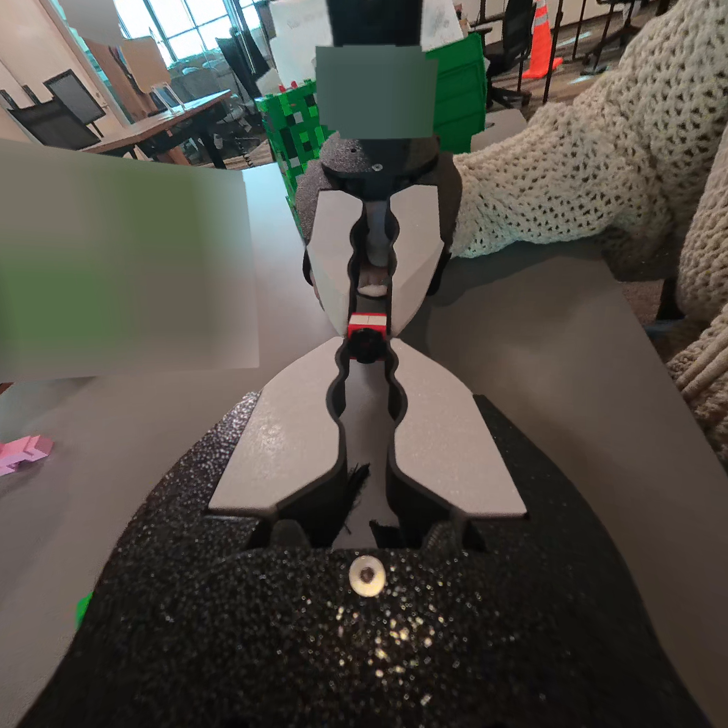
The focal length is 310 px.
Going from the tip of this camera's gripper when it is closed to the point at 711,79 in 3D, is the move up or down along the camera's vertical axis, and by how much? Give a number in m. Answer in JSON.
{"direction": "up", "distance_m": 0.160}

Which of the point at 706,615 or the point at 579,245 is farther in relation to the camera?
the point at 579,245

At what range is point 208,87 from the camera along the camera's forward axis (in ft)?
13.302

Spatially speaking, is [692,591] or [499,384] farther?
[499,384]

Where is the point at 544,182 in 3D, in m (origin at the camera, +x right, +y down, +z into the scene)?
(0.141, -0.142, 0.239)

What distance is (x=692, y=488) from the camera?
0.140 m

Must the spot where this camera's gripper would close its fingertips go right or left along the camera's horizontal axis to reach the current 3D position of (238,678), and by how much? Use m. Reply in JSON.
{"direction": "left", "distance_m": 0.017}

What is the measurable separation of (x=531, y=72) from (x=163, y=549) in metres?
4.577

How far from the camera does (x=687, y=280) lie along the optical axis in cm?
19.8

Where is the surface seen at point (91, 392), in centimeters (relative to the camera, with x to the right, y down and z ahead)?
(-26.1, 2.7, 29.2)

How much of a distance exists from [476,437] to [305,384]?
0.053 meters

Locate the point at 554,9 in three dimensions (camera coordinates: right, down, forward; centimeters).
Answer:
(185.0, -343.3, 295.9)

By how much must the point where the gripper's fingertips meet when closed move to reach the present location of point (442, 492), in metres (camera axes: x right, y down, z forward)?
(0.017, 0.037, -0.077)

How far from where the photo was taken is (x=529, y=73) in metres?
3.089

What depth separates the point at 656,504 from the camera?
0.139 metres

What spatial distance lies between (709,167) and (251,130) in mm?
5693

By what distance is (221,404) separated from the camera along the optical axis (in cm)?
24.3

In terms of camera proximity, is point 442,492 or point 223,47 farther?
point 223,47

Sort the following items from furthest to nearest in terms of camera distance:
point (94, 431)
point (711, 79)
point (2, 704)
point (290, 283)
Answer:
1. point (290, 283)
2. point (94, 431)
3. point (711, 79)
4. point (2, 704)

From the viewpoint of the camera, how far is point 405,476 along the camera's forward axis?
7.0cm

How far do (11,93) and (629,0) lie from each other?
569.0 centimetres

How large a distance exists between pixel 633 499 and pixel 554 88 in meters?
4.321

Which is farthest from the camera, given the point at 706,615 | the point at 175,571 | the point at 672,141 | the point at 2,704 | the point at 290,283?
the point at 290,283

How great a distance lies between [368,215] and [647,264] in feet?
0.895

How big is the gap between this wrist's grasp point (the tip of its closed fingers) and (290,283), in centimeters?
22.9

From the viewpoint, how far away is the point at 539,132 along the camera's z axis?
242 mm

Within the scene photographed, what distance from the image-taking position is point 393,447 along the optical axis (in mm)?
77
